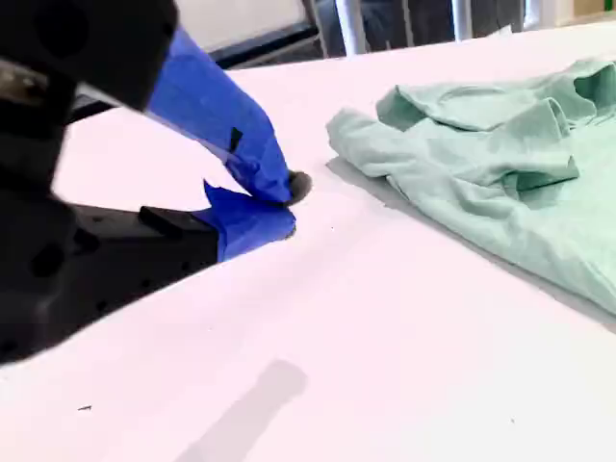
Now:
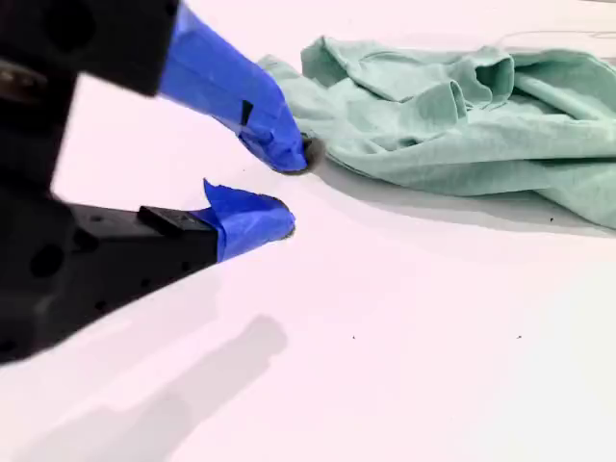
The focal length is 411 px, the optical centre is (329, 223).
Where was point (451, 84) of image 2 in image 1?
[550, 101]
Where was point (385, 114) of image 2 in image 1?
[472, 145]
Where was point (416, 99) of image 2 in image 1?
[507, 124]
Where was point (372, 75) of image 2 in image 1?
[453, 111]
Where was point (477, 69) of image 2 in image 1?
[576, 82]
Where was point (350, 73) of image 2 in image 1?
[429, 113]
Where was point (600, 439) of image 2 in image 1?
out of view
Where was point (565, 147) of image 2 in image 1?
out of view
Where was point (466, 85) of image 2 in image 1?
[564, 101]
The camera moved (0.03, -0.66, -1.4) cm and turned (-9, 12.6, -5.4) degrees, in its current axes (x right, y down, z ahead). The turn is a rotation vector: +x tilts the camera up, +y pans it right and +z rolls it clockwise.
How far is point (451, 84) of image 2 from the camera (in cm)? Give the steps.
Same point in image 1: (550, 101)
Lens distortion: too large to triangulate
Depth: about 20.9 cm
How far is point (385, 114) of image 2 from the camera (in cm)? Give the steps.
Same point in image 1: (472, 145)
Lens distortion: too large to triangulate
Depth: about 22.4 cm
